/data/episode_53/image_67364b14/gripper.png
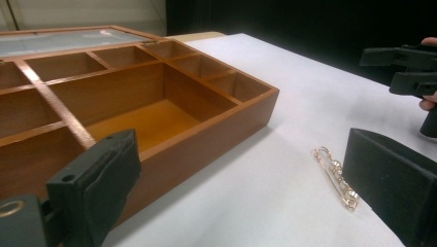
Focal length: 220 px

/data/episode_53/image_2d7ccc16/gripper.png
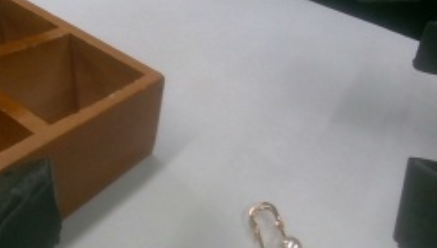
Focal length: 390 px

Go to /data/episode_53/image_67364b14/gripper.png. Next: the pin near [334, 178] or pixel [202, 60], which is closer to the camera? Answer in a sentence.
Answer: In the comparison between the pin near [334, 178] and pixel [202, 60], the closer to the camera is the pin near [334, 178].
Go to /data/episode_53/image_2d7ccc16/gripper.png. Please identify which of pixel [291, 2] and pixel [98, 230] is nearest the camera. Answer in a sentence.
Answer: Between pixel [291, 2] and pixel [98, 230], the one that comes first in depth is pixel [98, 230].
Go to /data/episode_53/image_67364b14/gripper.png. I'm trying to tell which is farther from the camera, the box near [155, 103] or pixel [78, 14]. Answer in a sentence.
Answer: Comparing how far the box near [155, 103] and pixel [78, 14] are from the camera, the farther is pixel [78, 14].
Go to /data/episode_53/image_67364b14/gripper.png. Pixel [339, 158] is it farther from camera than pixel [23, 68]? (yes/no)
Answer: yes
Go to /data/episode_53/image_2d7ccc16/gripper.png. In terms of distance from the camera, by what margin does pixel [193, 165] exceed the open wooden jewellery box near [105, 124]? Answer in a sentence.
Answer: Taking the open wooden jewellery box near [105, 124] as the reference, pixel [193, 165] is farther away by 5.5 cm.
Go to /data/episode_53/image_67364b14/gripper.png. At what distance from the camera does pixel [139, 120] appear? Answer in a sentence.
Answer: Pixel [139, 120] is at a depth of 24.8 cm.
